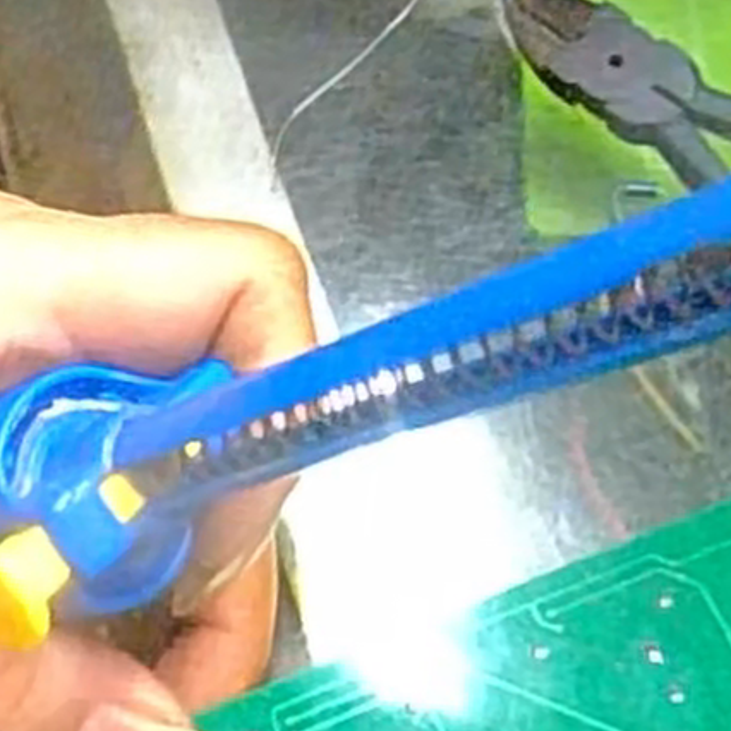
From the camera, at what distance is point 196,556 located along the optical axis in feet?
0.636

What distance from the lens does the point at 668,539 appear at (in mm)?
224

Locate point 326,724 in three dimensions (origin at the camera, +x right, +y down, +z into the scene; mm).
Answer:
(-6, 53, 208)

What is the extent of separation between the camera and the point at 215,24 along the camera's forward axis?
0.298 metres

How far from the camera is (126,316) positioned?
0.190 m

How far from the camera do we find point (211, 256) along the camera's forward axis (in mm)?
191

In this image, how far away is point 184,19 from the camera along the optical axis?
0.298m

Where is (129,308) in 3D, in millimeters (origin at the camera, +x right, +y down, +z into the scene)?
(-33, -8, 190)

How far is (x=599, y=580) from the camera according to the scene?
0.220 metres

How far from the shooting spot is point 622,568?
0.221m

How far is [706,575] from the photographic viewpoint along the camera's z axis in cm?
22.2

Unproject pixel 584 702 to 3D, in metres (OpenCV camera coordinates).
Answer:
(0.033, 0.051, 0.212)
